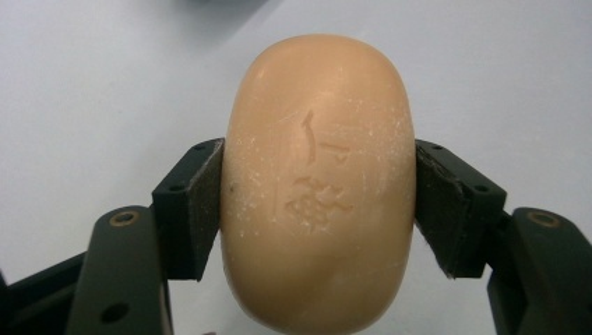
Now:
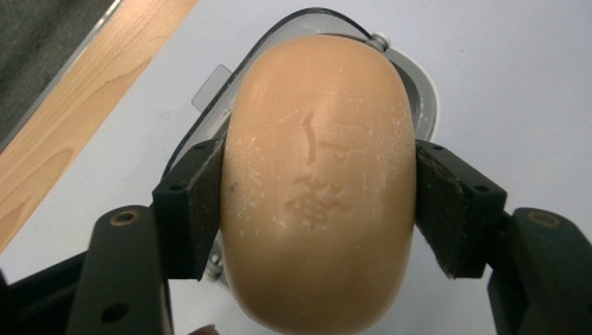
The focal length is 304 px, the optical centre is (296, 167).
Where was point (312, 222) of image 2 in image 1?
moved
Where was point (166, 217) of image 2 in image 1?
on the gripper
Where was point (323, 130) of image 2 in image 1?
moved
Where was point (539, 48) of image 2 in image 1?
out of view
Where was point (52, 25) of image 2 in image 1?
out of view
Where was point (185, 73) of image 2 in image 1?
out of view
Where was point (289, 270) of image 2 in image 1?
moved
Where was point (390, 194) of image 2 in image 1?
moved
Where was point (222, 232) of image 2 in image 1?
on the gripper
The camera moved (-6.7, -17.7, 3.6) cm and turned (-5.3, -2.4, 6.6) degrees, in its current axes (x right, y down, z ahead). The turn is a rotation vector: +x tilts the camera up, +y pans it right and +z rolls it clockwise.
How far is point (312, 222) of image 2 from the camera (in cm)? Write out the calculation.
In image 1: it moved, so can't triangulate
Depth by eye ≈ 7.3 cm
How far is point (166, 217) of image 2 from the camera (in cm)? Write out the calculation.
In image 1: it moves with the camera, so can't triangulate
Depth by eye ≈ 7.0 cm
